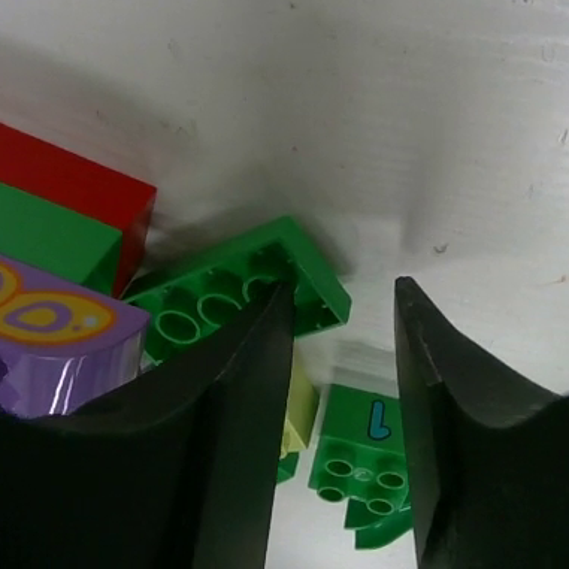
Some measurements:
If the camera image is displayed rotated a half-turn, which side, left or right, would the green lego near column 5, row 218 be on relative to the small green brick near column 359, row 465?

right

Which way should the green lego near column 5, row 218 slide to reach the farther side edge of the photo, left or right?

right

